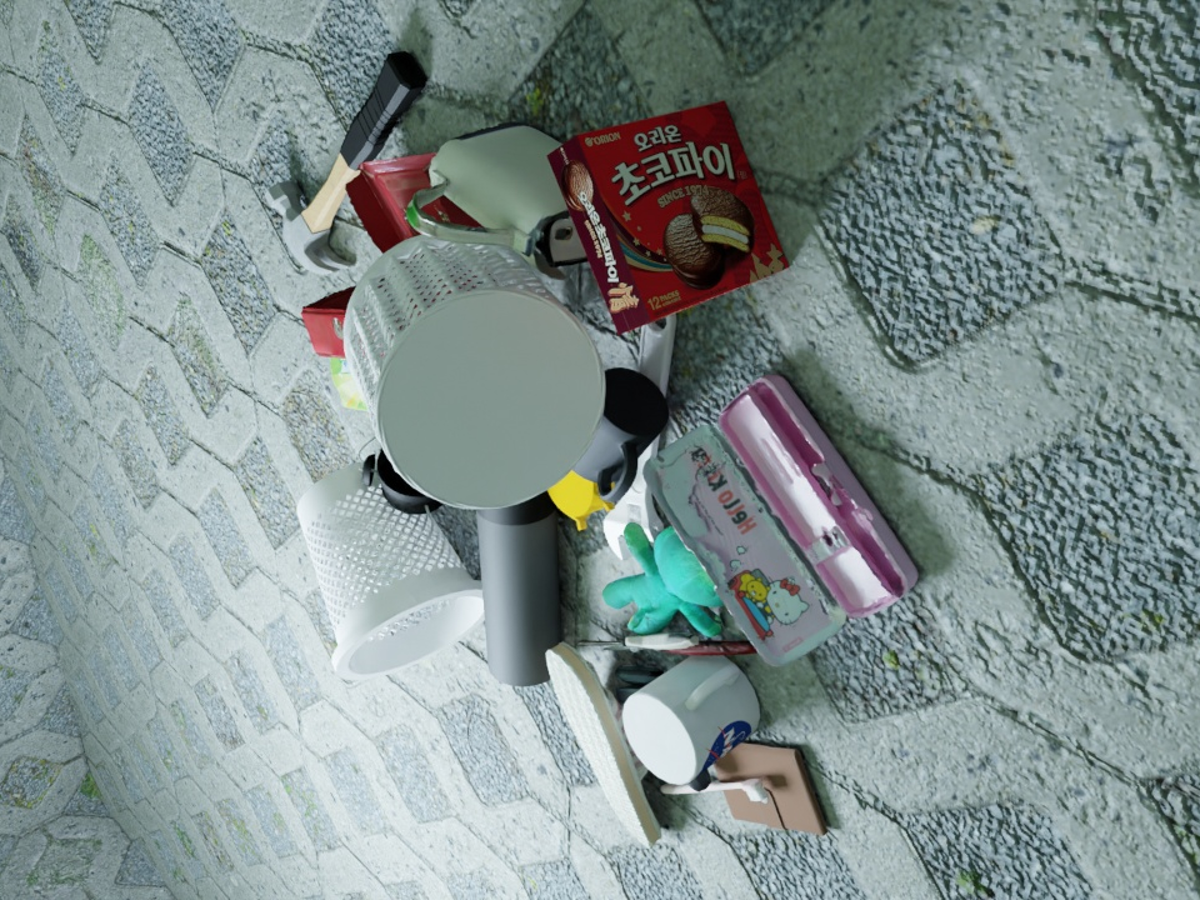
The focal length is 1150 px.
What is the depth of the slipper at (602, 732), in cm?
119.8
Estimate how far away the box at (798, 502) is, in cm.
91.4
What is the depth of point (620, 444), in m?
0.948
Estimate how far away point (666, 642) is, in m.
1.054
